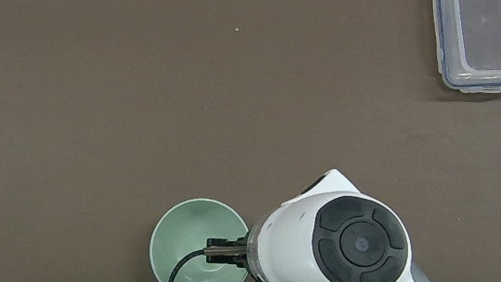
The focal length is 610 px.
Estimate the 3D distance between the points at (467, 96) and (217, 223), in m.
0.405
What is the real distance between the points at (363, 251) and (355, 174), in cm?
45.7
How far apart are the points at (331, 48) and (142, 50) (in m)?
0.276
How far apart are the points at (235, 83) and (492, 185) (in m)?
0.390
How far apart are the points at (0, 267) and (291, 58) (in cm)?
51.0
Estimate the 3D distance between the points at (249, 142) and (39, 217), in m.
0.316
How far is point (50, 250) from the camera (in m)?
0.850
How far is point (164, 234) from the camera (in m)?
0.808
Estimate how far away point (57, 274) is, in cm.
84.7
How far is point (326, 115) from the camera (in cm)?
87.3
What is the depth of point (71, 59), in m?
0.885
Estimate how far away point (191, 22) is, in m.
0.888
